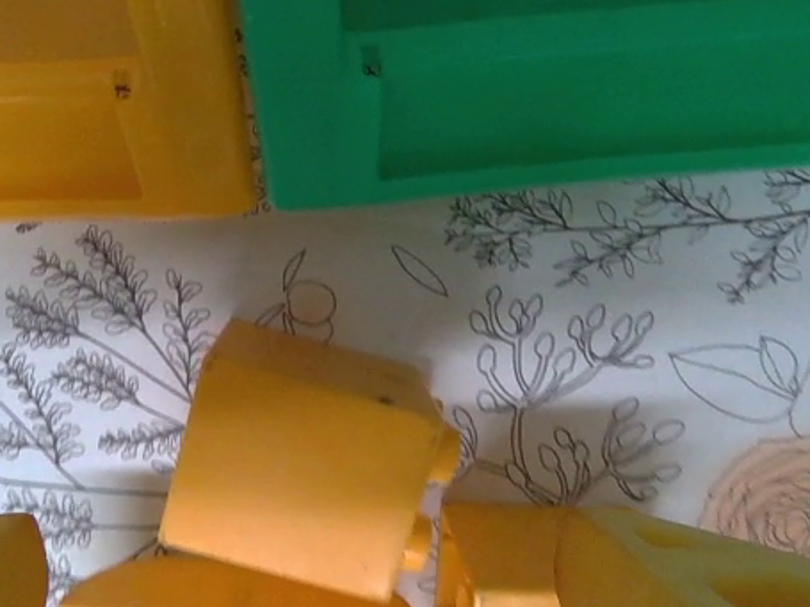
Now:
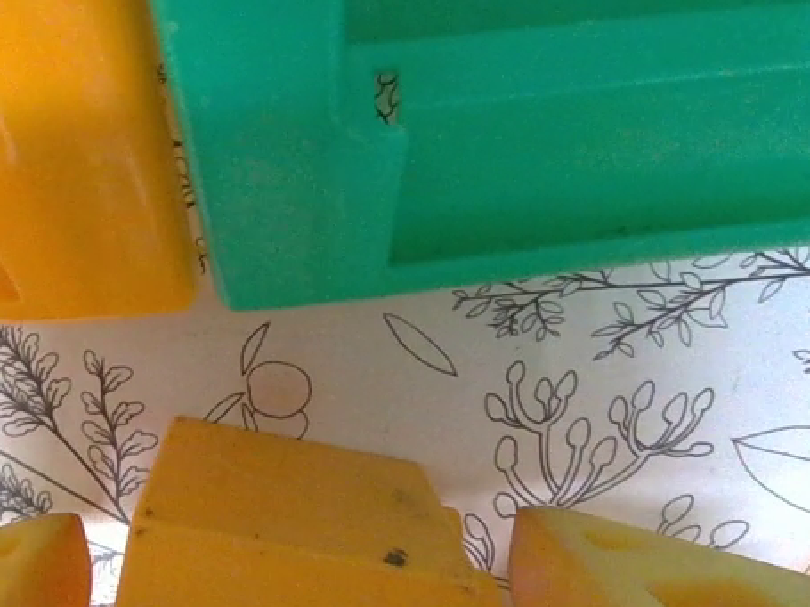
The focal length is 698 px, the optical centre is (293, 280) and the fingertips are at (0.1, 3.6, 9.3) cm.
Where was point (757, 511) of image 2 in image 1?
[690, 414]
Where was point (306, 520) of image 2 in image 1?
[325, 376]
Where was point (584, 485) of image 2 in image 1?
[550, 387]
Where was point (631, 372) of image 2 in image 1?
[585, 298]
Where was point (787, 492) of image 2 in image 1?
[715, 399]
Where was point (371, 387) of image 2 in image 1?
[381, 302]
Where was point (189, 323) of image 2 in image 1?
[245, 248]
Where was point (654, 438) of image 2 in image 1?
[605, 351]
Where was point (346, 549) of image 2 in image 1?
[350, 391]
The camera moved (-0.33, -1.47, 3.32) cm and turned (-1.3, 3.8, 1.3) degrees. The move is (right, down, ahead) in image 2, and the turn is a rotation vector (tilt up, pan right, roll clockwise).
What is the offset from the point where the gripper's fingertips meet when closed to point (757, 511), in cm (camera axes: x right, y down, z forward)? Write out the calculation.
Same point in image 1: (690, 414)
Lens distortion: small
Corrected for the turn = (690, 414) rotated by (1.3, -3.8, -1.3) degrees = (632, 385)
Disparity in y = 385 - 511 = -126 px
Pixels from centre = 385 - 280 = 105 px
Depth = (focal length * move down - pixels from centre * move ahead) / disparity = (698 * (-1.47) - 105 * 3.32) / (-126) = (-1026.06 - 348.6) / (-126) = -1374.66 / (-126) = 10.9 cm
Right of the camera = (x - centre x) * depth / focal length = (757 - 293) * 10.9 / 698 = 7.2 cm
Down from the camera = (y - centre y) * depth / focal length = (511 - 280) * 10.9 / 698 = 3.6 cm
Offset = (right, down, depth) - fingertips = (7.2, 3.6, 10.9) - (0.1, 3.6, 9.3) = (7.1, 0.0, 1.6) cm
Would the fingertips close on that exact spot? no
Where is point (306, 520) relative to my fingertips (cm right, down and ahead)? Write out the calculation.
Same point in image 1: (325, 376)
Lens distortion: small
Corrected for the turn = (325, 376) rotated by (1.3, -3.8, -1.3) degrees = (281, 360)
Disparity in y = 360 - 520 = -160 px
Pixels from centre = 360 - 280 = 80 px
Depth = (focal length * move down - pixels from centre * move ahead) / disparity = (698 * (-1.47) - 80 * 3.32) / (-160) = (-1026.06 - 265.6) / (-160) = -1291.66 / (-160) = 8.1 cm
Right of the camera = (x - centre x) * depth / focal length = (306 - 293) * 8.1 / 698 = 0.2 cm
Down from the camera = (y - centre y) * depth / focal length = (520 - 280) * 8.1 / 698 = 2.8 cm
Offset = (right, down, depth) - fingertips = (0.2, 2.8, 8.1) - (0.1, 3.6, 9.3) = (0.1, -0.8, -1.2) cm
Would the fingertips close on that exact spot? maybe
